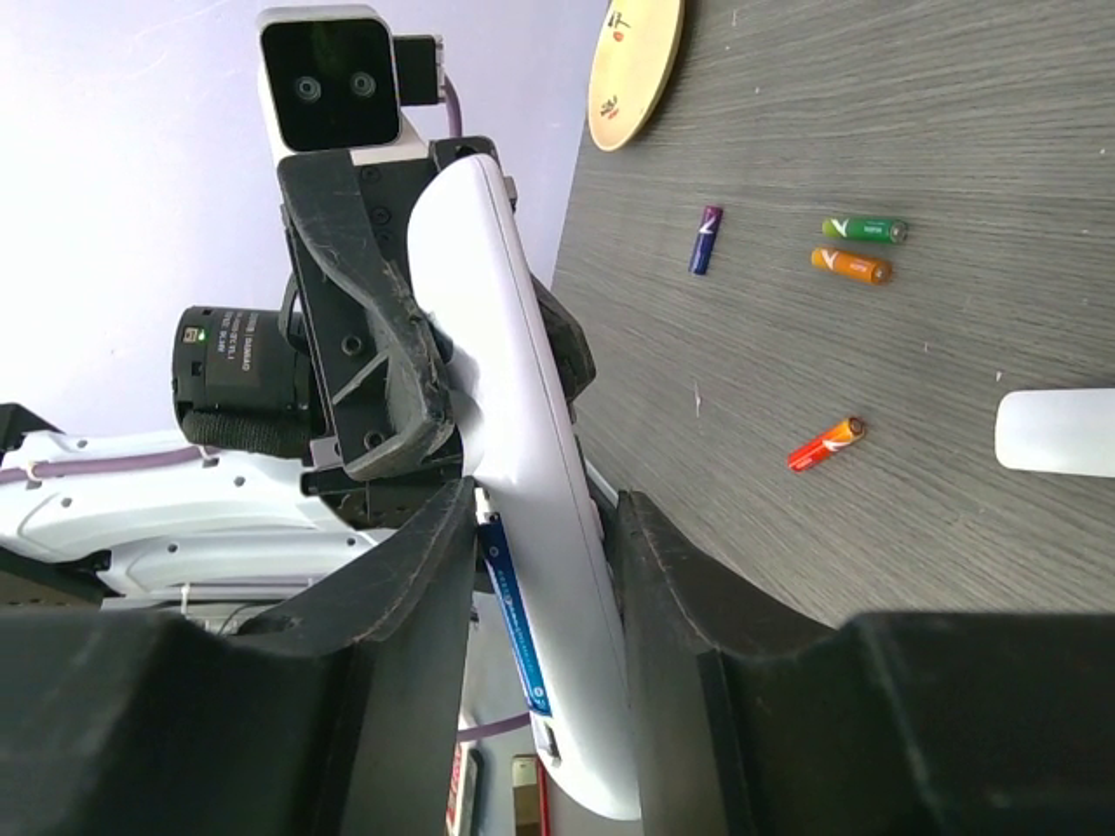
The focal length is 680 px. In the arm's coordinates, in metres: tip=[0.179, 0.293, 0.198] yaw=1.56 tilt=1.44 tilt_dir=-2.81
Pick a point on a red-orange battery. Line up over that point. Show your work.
Red-orange battery: pixel (849, 431)
Going straight down, the gripper lands at: (1094, 545)
Offset right in the image ~ -0.081 m
Offset up in the image ~ 0.059 m
Image right, in the arm's axes = (cos(yaw), sin(yaw)) = (cos(1.56), sin(1.56)) = (0.011, 1.000)
Image up, in the arm's axes = (-sin(yaw), cos(yaw)) = (-1.000, 0.011)
Move = offset right * image right + offset up * image up = -0.081 * (0.011, 1.000) + 0.059 * (-1.000, 0.011) = (-0.060, -0.080) m
New position = tip + move = (0.179, 0.293) + (-0.060, -0.080) = (0.119, 0.213) m
Distance to move = sqrt((-0.060)**2 + (-0.080)**2) = 0.100 m
Lined up already (within 0.02 m)? 0.100 >= 0.02, so no
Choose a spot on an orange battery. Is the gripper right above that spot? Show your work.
Orange battery: pixel (873, 270)
Going straight down, the gripper lands at: (1094, 545)
Offset right in the image ~ -0.052 m
Offset up in the image ~ 0.122 m
Image right, in the arm's axes = (cos(yaw), sin(yaw)) = (cos(1.56), sin(1.56)) = (0.011, 1.000)
Image up, in the arm's axes = (-sin(yaw), cos(yaw)) = (-1.000, 0.011)
Move = offset right * image right + offset up * image up = -0.052 * (0.011, 1.000) + 0.122 * (-1.000, 0.011) = (-0.123, -0.051) m
New position = tip + move = (0.179, 0.293) + (-0.123, -0.051) = (0.056, 0.242) m
Distance to move = sqrt((-0.123)**2 + (-0.051)**2) = 0.133 m
Lined up (within 0.02 m)? 0.133 >= 0.02, so no
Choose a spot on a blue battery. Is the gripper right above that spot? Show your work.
Blue battery: pixel (709, 222)
Going straight down, the gripper lands at: (1094, 545)
Offset right in the image ~ -0.161 m
Offset up in the image ~ 0.217 m
Image right, in the arm's axes = (cos(yaw), sin(yaw)) = (cos(1.56), sin(1.56)) = (0.011, 1.000)
Image up, in the arm's axes = (-sin(yaw), cos(yaw)) = (-1.000, 0.011)
Move = offset right * image right + offset up * image up = -0.161 * (0.011, 1.000) + 0.217 * (-1.000, 0.011) = (-0.219, -0.159) m
New position = tip + move = (0.179, 0.293) + (-0.219, -0.159) = (-0.040, 0.134) m
Distance to move = sqrt((-0.219)**2 + (-0.159)**2) = 0.271 m
Lined up (within 0.02 m)? 0.271 >= 0.02, so no
